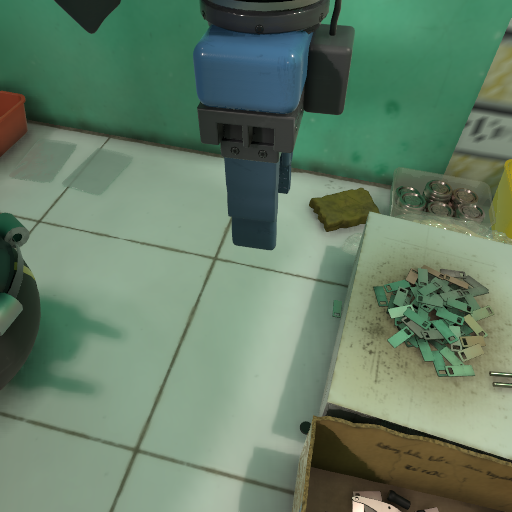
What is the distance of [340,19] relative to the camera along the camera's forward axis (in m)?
0.668

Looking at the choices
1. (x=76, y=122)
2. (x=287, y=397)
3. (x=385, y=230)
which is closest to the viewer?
(x=287, y=397)

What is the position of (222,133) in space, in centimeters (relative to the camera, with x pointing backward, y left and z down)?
(-23.7, 1.7, -6.4)

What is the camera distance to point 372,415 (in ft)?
1.428

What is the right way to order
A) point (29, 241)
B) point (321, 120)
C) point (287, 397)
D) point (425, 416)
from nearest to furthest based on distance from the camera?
point (425, 416) < point (287, 397) < point (29, 241) < point (321, 120)

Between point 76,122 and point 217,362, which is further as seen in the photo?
point 76,122

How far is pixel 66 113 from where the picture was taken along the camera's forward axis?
0.909 metres

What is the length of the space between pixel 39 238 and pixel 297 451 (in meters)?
0.504

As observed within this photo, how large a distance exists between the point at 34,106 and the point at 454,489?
0.958m

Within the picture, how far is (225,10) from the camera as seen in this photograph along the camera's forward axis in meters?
0.203

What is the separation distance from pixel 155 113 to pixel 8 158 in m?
0.288

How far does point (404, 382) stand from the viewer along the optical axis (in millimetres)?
461

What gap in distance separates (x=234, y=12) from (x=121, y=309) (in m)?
0.500

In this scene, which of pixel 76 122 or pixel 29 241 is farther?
pixel 76 122

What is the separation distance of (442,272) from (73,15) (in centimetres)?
49.0

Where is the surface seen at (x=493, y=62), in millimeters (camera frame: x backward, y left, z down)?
(-660, -345, -281)

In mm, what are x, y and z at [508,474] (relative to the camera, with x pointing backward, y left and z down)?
(-412, -229, 198)

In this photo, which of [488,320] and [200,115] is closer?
[200,115]

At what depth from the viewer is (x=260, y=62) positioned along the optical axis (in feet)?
0.648

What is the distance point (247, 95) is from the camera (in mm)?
209

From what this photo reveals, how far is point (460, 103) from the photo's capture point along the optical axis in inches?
28.12

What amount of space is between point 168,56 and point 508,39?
0.522 m

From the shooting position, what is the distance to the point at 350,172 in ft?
2.796
